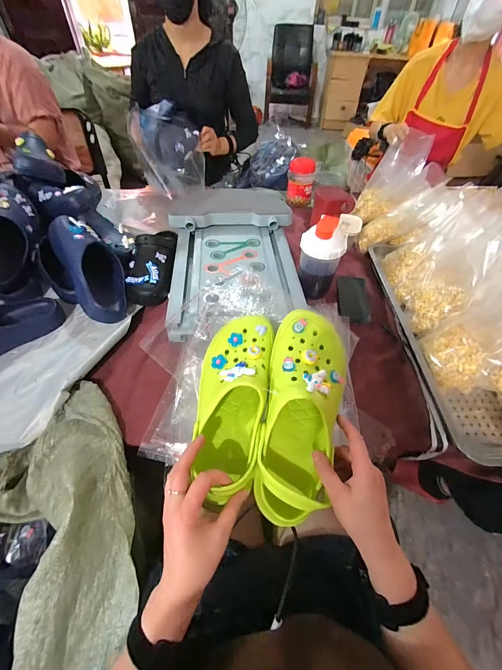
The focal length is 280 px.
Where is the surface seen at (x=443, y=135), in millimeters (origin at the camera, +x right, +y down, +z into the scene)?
(819, -845, 1198)

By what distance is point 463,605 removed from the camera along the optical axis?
2.989ft

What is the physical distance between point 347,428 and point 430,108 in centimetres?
142.6

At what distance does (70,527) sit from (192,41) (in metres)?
1.45

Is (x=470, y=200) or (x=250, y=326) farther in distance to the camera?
(x=470, y=200)

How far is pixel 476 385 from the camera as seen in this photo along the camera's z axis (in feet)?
1.79

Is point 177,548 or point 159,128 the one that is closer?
point 177,548

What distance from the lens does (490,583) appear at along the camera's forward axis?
0.95 meters

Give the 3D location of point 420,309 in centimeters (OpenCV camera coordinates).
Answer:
(38.2, -5.7, 63.4)

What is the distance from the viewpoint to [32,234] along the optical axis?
27.02 inches

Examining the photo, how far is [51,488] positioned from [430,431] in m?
0.65

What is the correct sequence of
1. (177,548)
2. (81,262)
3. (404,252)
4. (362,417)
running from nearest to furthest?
(177,548) < (362,417) < (81,262) < (404,252)

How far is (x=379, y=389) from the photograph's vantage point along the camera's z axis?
545 mm

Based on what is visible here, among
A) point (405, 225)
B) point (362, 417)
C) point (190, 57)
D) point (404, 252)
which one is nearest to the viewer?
point (362, 417)

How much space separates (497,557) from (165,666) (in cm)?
127.8

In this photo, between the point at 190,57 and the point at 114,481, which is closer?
the point at 114,481

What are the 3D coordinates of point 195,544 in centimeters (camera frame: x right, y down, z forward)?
(-6.0, 22.8, 30.6)

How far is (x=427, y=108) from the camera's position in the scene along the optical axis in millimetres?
1149

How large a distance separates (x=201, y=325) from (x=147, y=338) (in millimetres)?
112

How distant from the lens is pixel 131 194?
116.5 cm

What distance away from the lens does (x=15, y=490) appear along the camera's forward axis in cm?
50.5

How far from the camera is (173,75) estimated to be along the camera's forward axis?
1.09 meters

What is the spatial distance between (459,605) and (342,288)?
3.600 ft
